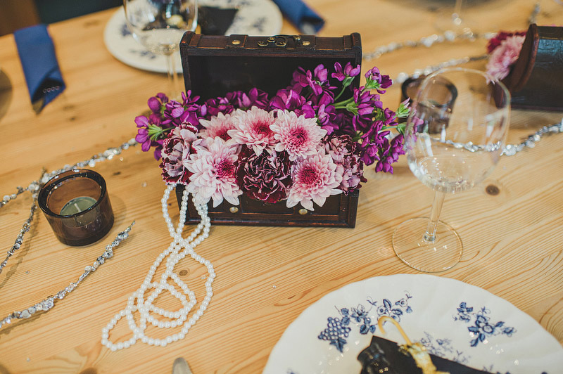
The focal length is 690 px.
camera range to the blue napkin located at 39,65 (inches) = 39
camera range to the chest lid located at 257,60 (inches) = 31
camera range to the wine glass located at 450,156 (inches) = 28
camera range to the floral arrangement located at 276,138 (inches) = 28
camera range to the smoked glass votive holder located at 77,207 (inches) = 30
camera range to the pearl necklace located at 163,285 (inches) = 29
